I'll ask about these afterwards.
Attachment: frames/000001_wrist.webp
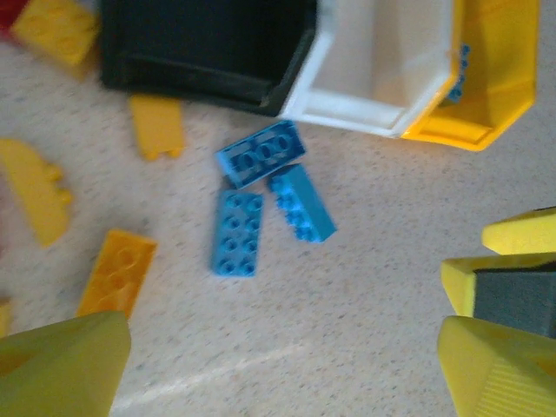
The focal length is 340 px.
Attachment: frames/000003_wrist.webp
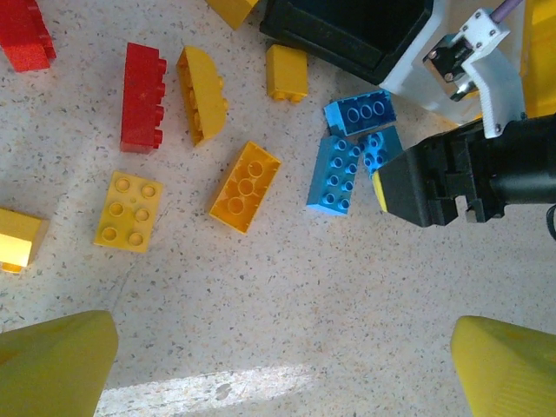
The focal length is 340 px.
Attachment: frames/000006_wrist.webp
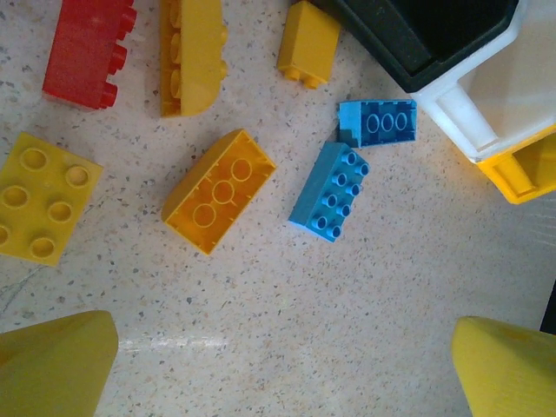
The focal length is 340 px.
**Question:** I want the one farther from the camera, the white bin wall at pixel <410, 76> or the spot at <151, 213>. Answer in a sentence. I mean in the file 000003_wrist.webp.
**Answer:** Given the white bin wall at pixel <410, 76> and the spot at <151, 213>, the farther one from the lens is the white bin wall at pixel <410, 76>.

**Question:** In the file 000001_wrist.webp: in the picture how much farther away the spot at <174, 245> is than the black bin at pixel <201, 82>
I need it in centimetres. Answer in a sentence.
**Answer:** Subtracting the depth of the black bin at pixel <201, 82> from that of the spot at <174, 245> gives 3.3 cm.

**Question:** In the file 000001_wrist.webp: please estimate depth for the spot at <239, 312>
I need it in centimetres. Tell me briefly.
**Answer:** The depth at the spot at <239, 312> is 27.4 cm.

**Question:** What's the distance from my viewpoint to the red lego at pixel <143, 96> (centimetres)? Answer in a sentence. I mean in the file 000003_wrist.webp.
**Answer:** The photo places the red lego at pixel <143, 96> at a depth of 21.2 cm.

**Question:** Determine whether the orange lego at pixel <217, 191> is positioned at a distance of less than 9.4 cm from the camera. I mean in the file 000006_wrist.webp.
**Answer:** no

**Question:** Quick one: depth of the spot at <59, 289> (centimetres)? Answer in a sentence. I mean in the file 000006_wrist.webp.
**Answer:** The range from the camera to the spot at <59, 289> is 16.3 cm.

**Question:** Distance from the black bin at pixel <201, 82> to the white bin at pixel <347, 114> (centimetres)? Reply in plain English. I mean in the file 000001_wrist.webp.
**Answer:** Straight-line distance, the white bin at pixel <347, 114> to the black bin at pixel <201, 82>: 11.8 cm.

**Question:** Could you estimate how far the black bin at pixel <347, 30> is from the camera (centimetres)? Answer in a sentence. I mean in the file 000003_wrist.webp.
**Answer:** Relative to the camera, the black bin at pixel <347, 30> sits at a depth of 27.0 cm.

